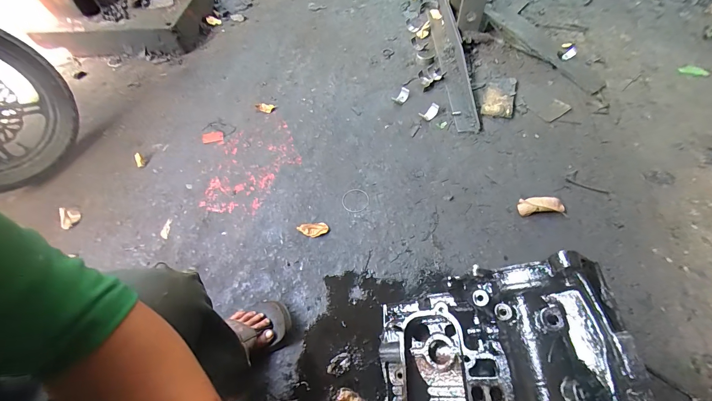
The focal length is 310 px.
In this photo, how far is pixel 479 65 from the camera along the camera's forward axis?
1.175 metres

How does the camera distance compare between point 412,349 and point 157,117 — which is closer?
point 412,349

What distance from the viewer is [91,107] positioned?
1.296 meters

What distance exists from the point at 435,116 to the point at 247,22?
1197 millimetres

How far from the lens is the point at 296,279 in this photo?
0.804 metres

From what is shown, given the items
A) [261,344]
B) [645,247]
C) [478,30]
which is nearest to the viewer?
[261,344]

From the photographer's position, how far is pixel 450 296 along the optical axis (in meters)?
0.493

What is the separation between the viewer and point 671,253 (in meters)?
0.780

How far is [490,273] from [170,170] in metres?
1.047

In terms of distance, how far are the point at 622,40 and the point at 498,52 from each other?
485 mm

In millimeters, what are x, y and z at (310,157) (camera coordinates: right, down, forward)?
(-152, -143, 1025)

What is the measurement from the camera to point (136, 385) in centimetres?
21.8

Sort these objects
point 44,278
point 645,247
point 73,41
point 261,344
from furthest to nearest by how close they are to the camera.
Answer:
point 73,41
point 645,247
point 261,344
point 44,278

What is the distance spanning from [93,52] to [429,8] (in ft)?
5.304

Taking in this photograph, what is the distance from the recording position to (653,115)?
40.13 inches

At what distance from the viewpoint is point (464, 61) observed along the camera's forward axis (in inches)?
45.97

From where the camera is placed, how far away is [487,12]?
118.8 cm

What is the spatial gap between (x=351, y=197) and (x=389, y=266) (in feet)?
0.777

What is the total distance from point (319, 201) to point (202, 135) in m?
0.539

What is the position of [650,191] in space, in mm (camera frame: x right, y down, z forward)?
(830, -26, 874)

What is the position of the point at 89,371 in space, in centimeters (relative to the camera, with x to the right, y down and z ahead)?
(-18.5, 11.9, 21.5)

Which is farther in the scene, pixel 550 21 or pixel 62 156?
pixel 550 21

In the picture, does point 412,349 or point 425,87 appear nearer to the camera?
point 412,349
